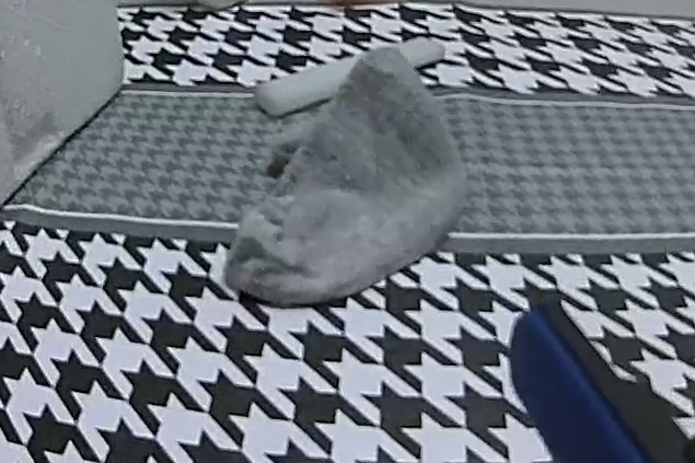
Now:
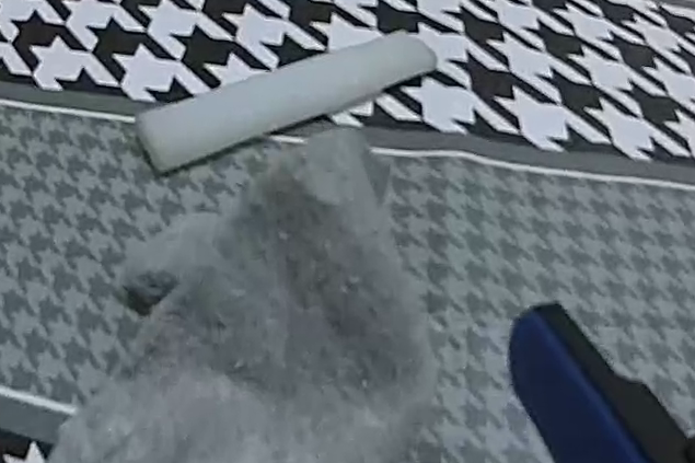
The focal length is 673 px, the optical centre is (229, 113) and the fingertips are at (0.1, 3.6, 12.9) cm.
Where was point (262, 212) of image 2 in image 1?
[352, 88]
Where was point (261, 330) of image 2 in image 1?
[359, 155]
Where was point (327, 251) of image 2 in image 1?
[393, 98]
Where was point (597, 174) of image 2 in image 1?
[559, 102]
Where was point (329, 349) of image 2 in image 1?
[401, 155]
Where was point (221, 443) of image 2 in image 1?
[344, 220]
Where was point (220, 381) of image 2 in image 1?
[336, 191]
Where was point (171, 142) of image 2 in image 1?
[280, 98]
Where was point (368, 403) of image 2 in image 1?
[428, 183]
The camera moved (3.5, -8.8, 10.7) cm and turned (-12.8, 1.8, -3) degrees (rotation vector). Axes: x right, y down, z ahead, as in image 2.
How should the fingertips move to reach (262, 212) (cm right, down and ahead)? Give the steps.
Match in image 1: (352, 88)
Lens distortion: small
Corrected for the turn = (352, 88) rotated by (12.8, -1.8, 3) degrees = (339, -60)
Disparity in y = -60 - 212 = -272 px
Pixels from centre = -60 - 113 = -173 px
Depth = (focal length * move down - pixels from centre * move ahead) / disparity = (673 * (-8.8) - (-173) * 10.7) / (-272) = (-5922.4 - (-1851.1)) / (-272) = -4071.3 / (-272) = 15.0 cm
Right of the camera = (x - centre x) * depth / focal length = (262 - 229) * 15.0 / 673 = 0.7 cm
Down from the camera = (y - centre y) * depth / focal length = (212 - 113) * 15.0 / 673 = 2.2 cm
Offset = (right, down, depth) - fingertips = (0.7, 2.2, 15.0) - (0.1, 3.6, 12.9) = (0.6, -1.4, 2.1) cm
If I closed now, would that point be between the fingertips? no
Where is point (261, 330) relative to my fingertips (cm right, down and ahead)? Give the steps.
Match in image 1: (359, 155)
Lens distortion: small
Corrected for the turn = (359, 155) rotated by (12.8, -1.8, 3) degrees = (340, 10)
Disparity in y = 10 - 330 = -320 px
Pixels from centre = 10 - 113 = -103 px
Depth = (focal length * move down - pixels from centre * move ahead) / disparity = (673 * (-8.8) - (-103) * 10.7) / (-320) = (-5922.4 - (-1102.1)) / (-320) = -4820.3 / (-320) = 15.1 cm
Right of the camera ~ 0.7 cm
Down from the camera ~ 5.1 cm
Offset = (right, down, depth) - fingertips = (0.7, 5.1, 15.1) - (0.1, 3.6, 12.9) = (0.6, 1.5, 2.2) cm
If I closed now, would that point be between the fingertips? no
